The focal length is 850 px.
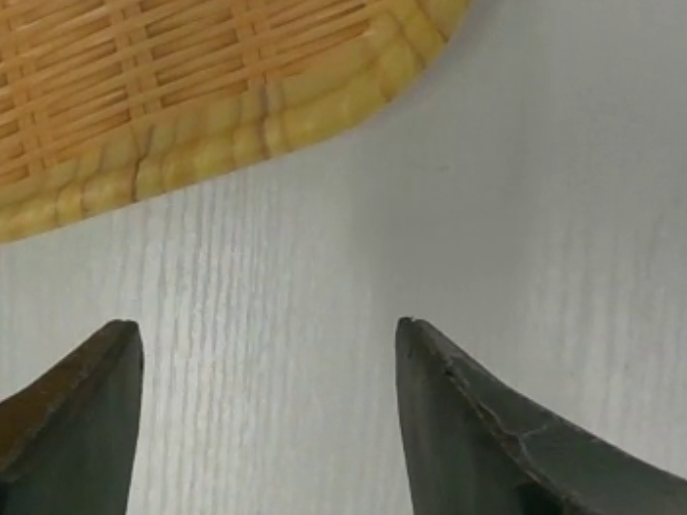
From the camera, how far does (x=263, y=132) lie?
198 mm

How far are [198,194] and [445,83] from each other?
71mm

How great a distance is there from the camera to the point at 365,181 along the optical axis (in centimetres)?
21.9

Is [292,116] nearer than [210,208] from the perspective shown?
Yes

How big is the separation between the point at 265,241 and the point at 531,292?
0.070 metres

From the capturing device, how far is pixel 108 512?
11.5 cm

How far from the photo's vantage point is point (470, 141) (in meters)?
0.213

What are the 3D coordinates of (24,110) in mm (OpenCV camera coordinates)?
(-84, -39, 216)

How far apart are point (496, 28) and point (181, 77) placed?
3.08 inches

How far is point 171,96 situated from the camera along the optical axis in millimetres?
208

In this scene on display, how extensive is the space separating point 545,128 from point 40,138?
0.128m

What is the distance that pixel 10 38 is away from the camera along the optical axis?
0.218 metres

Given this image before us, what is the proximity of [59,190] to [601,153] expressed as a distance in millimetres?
134

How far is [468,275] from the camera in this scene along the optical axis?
8.60 inches

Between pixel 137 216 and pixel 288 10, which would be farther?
pixel 137 216

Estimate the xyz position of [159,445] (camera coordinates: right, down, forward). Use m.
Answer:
(-0.053, 0.054, 0.239)

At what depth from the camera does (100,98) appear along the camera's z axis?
0.698 feet

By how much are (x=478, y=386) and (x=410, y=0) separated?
0.108 metres

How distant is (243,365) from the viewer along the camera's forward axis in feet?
0.759

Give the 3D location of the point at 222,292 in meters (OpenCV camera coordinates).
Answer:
(-0.033, 0.010, 0.229)

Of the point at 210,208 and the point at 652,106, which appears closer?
the point at 652,106
